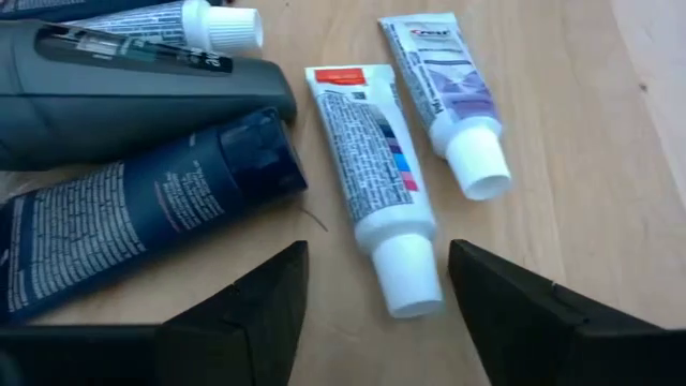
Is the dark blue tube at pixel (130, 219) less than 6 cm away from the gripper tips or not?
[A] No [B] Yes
A
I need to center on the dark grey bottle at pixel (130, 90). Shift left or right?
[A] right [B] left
B
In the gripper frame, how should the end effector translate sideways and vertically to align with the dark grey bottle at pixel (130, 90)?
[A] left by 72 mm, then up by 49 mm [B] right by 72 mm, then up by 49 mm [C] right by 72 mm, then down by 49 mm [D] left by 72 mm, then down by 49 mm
A
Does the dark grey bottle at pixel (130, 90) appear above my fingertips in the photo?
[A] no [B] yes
B
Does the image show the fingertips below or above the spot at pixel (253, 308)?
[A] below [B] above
B
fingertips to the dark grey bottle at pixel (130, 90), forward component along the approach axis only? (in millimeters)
6 mm
